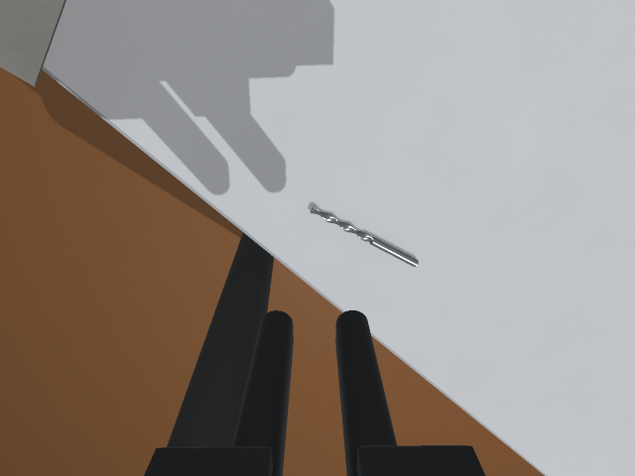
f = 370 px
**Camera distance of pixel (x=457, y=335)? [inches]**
Close to 7.2 in.

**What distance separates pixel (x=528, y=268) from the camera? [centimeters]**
Its depth is about 16.9 cm.

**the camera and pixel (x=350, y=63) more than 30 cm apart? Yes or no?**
No

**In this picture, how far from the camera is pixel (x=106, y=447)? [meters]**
Around 1.285 m.

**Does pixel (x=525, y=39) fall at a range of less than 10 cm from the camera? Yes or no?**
No

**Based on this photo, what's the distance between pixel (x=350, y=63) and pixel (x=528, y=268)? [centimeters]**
Somewhere around 12.0 cm.

